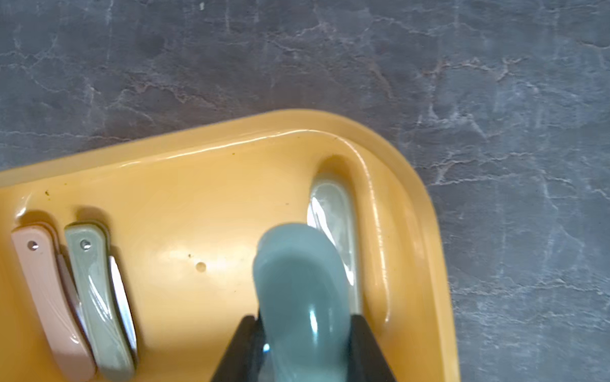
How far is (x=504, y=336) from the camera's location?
0.214 meters

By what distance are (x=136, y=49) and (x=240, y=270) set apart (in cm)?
12.9

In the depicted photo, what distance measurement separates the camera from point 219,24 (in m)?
0.166

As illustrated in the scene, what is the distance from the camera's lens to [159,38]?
0.558 ft

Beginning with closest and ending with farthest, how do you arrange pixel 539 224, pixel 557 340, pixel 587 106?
pixel 587 106, pixel 539 224, pixel 557 340

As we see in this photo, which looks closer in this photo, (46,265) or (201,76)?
(201,76)

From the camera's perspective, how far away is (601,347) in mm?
212

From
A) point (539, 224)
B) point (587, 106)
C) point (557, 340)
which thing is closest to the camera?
point (587, 106)

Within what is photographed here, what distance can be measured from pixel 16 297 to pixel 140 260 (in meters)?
0.081

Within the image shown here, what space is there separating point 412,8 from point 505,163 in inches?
3.49

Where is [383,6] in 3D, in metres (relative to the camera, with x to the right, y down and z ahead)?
(0.038, -0.084, 0.158)

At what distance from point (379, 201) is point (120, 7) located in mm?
166

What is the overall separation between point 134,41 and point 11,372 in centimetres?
19.4

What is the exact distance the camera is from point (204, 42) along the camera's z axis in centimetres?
16.9

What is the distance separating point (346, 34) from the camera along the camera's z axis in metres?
0.164

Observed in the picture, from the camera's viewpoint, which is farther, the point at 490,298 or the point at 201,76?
the point at 490,298

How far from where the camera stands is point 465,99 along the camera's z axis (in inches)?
6.71

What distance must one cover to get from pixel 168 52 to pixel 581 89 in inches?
8.18

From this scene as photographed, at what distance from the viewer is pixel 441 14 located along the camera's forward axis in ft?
0.516

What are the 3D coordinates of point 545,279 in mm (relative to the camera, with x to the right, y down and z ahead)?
(132, 44, 200)

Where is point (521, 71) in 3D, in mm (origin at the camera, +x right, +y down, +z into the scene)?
(106, -55, 164)

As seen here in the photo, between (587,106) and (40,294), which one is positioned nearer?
(587,106)

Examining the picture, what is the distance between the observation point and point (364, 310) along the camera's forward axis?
0.206 m
